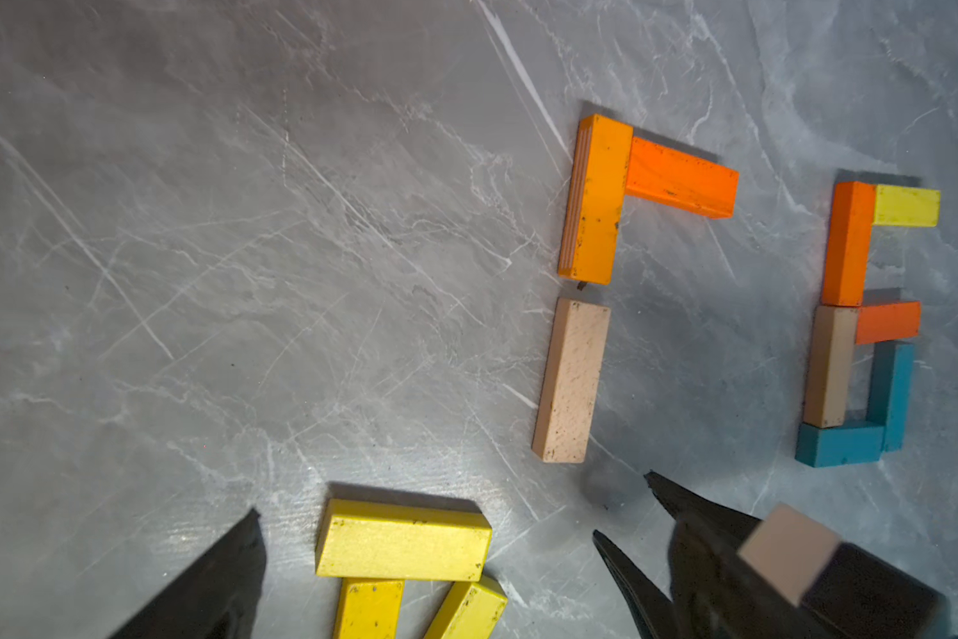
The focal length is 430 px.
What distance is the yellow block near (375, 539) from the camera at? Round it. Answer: about 22 centimeters
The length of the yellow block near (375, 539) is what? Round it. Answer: about 9 centimeters
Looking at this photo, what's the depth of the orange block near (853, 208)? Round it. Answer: about 33 centimeters
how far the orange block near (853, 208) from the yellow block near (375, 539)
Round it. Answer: about 40 centimeters
